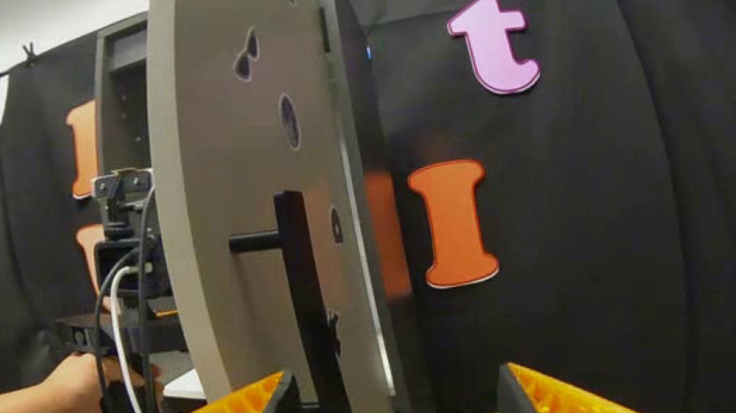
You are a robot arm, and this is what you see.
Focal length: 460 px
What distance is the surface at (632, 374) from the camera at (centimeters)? 79.1 cm
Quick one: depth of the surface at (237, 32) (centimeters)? 24.8 cm
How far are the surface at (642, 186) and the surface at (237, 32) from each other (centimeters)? 87.6 cm
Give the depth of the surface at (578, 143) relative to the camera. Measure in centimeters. 84.9 cm
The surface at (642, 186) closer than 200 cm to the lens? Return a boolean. True
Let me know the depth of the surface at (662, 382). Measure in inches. 30.4 in
